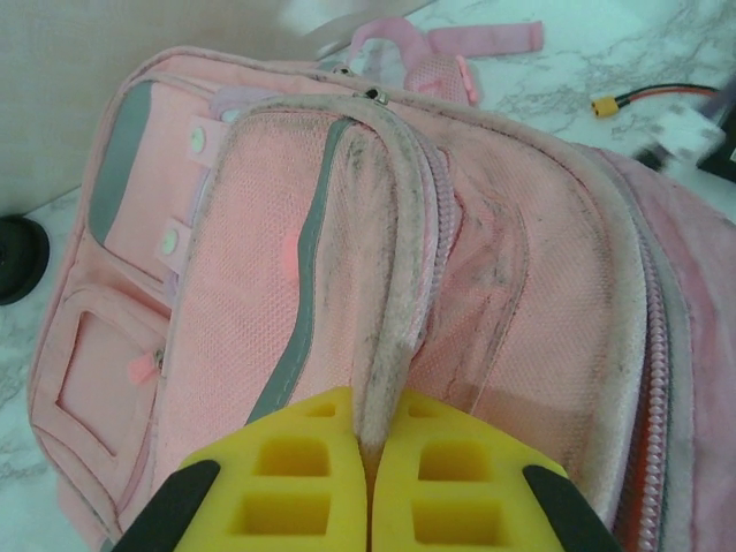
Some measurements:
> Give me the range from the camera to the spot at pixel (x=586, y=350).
9.0 centimeters
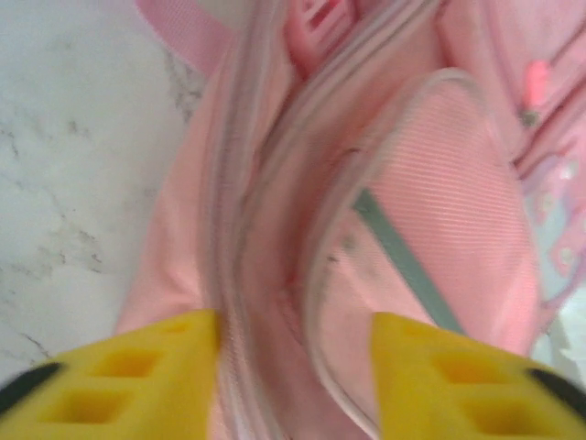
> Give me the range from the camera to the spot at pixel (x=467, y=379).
7.1 centimeters
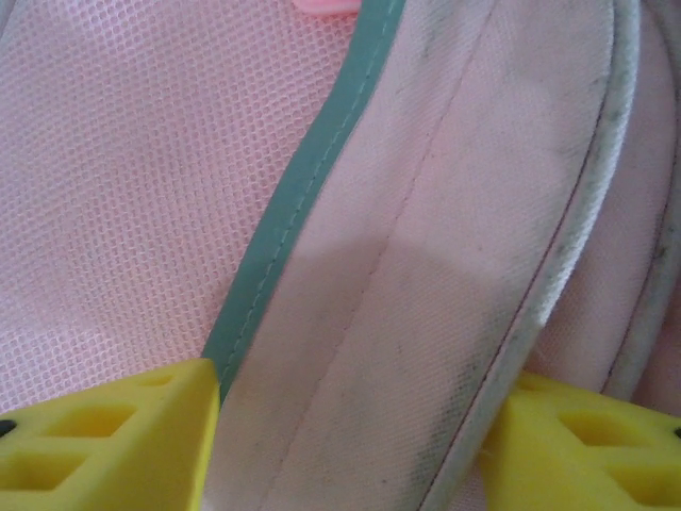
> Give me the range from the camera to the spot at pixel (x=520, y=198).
7.8 centimeters
